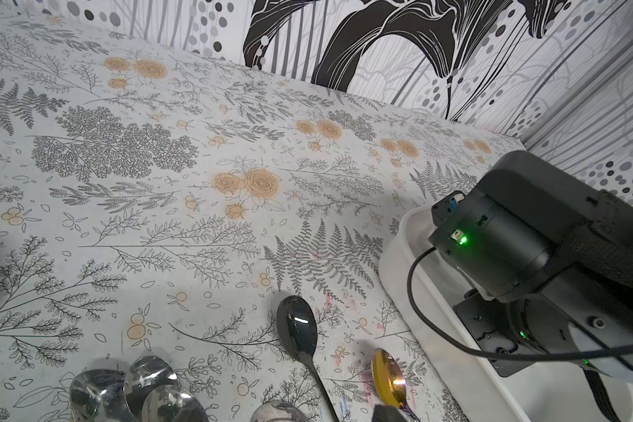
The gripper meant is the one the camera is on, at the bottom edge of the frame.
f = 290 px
Align with the silver spoon at x=95, y=389: left or right? Left.
Looking down the gripper's axis, how far ahead of the tips is the black spoon at x=294, y=316? 13.6 cm.
how far do I still have to push forward to be even with the silver spoon at x=95, y=389 6.7 cm.
Are the gripper and the black spoon at x=294, y=316 aligned to within 4.1 cm? Reply YES or NO. NO.
